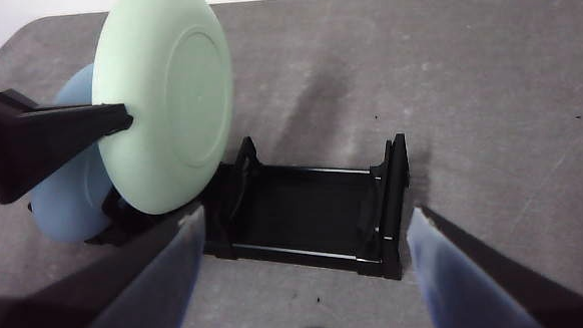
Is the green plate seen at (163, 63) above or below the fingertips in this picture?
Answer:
In the picture, the green plate seen at (163, 63) is above the fingertips.
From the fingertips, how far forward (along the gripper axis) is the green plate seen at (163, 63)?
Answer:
The along-axis distance from the fingertips to the green plate seen at (163, 63) works out to 22.7 centimeters.
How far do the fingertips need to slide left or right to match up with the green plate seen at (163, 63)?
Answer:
I need to move sideways to line up with the green plate seen at (163, 63), and the move is 11.1 centimeters to the left.
